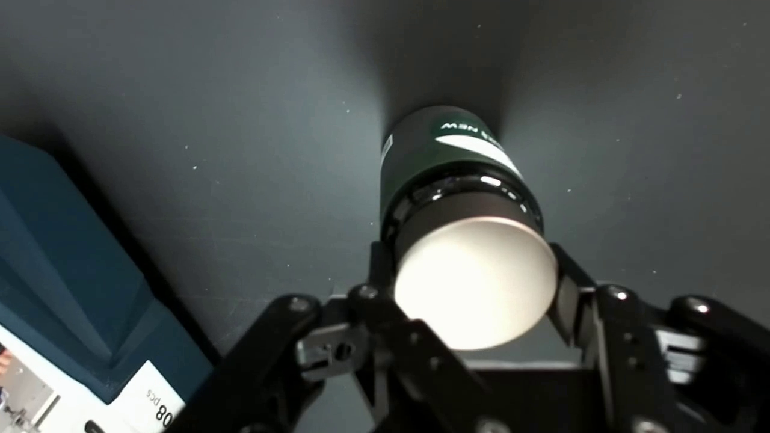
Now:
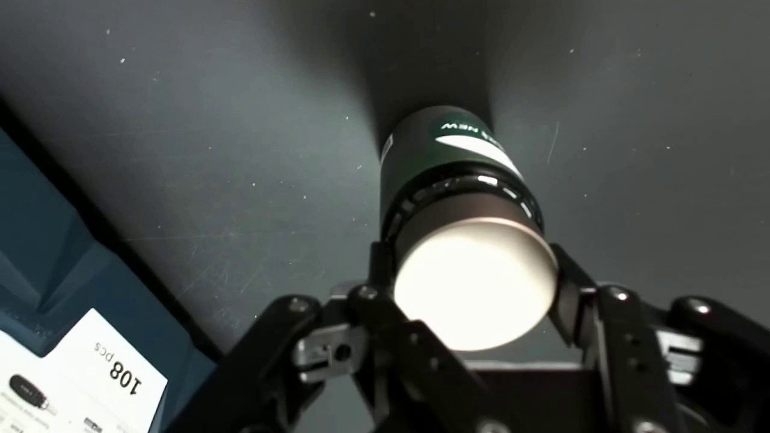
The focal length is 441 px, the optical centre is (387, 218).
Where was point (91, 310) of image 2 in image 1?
[147, 362]
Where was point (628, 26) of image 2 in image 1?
[620, 174]
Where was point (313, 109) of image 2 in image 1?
[343, 214]
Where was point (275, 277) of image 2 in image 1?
hidden
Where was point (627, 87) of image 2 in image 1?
[618, 220]
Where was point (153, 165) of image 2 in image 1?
[208, 244]
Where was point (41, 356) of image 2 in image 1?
[107, 403]
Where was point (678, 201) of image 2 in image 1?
hidden
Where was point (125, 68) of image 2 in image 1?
[195, 173]
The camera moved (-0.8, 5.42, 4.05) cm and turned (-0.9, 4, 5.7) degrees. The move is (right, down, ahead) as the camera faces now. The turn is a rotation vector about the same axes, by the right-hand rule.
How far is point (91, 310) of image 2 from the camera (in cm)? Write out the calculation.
Match in image 1: (147, 362)
Lens distortion: small
Without the rotation = (147, 362) rotated by (0.9, -4, -5.7) degrees = (123, 385)
Disparity in y = 385 − 310 = 75 px
Pixels from centre = 385 − 218 = 167 px
Depth = (focal length × move down − pixels from centre × move ahead) ÷ disparity = (441 × 5.42 − 167 × 4.05) ÷ 75 = (2390.22 − 676.35) ÷ 75 = 1713.87 ÷ 75 = 22.9 cm
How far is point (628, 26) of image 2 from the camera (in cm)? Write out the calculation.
Match in image 1: (620, 174)
Lens distortion: small
Without the rotation = (620, 174) rotated by (0.9, -4, -5.7) degrees = (577, 148)
Disparity in y = 148 − 26 = 122 px
Pixels from centre = 148 − 218 = -70 px
Depth = (focal length × move down − pixels from centre × move ahead) ÷ disparity = (441 × 5.42 − (-70) × 4.05) ÷ 122 = (2390.22 − (-283.5)) ÷ 122 = 2673.72 ÷ 122 = 21.9 cm
